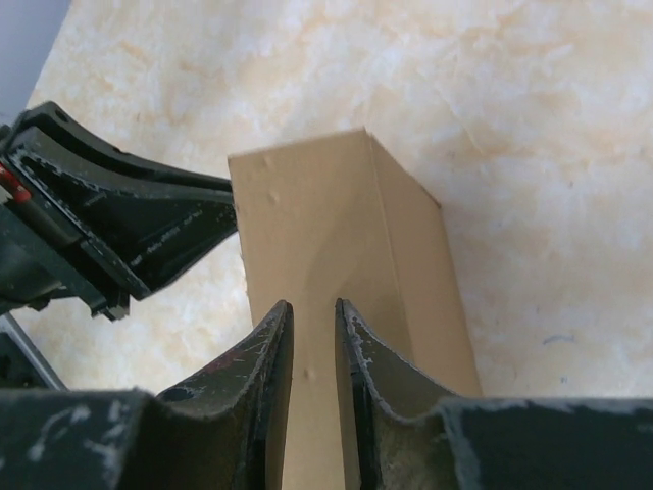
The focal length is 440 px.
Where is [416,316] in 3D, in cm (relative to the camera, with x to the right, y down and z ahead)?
(3.8, 3.1, 18.7)

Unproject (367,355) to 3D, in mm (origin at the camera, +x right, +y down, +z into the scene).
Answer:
(9, 24, 96)

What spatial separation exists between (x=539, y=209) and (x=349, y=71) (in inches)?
7.81

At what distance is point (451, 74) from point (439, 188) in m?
0.092

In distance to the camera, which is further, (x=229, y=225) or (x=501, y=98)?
(x=501, y=98)

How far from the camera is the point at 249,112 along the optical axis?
43.4 centimetres

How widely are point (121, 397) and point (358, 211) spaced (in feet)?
0.483

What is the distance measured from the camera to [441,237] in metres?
0.310

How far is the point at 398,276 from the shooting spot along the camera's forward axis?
173 millimetres

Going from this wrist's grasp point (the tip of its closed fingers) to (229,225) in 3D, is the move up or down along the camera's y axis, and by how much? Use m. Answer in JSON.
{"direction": "up", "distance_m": 0.033}

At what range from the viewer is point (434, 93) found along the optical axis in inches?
14.01

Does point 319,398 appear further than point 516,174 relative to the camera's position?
No

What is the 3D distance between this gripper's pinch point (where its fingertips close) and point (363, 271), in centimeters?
3.3

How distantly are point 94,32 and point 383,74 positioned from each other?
40.1 cm

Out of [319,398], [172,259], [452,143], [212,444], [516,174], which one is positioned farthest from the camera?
[452,143]

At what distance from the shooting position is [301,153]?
0.595 feet

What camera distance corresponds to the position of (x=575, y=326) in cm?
29.9

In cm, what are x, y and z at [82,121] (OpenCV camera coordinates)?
(-30.4, -15.3, 54.5)

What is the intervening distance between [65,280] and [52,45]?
22.13 inches

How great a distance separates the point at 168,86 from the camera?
485 millimetres

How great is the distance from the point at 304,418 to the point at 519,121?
0.879 feet

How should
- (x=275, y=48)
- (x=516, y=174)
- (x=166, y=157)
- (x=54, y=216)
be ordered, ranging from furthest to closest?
(x=166, y=157)
(x=275, y=48)
(x=516, y=174)
(x=54, y=216)

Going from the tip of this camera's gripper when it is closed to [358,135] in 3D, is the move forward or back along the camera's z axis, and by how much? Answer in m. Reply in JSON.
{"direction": "forward", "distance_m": 0.029}

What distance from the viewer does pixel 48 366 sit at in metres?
0.535

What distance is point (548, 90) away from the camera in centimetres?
31.9

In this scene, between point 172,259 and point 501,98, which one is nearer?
point 172,259

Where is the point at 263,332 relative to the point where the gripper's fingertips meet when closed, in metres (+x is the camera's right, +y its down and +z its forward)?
(-0.012, 0.000, -0.038)
